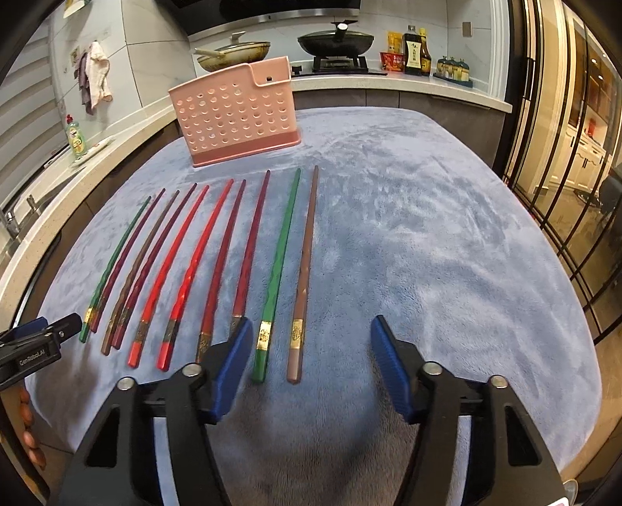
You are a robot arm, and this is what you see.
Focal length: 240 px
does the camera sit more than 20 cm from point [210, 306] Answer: No
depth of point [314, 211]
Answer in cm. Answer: It's about 22 cm away.
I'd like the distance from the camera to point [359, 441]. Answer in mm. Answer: I'd estimate 96 mm.
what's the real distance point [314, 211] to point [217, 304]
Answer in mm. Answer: My estimate is 121 mm.
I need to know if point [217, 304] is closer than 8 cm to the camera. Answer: No
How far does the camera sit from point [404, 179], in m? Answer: About 0.25 m from the camera.
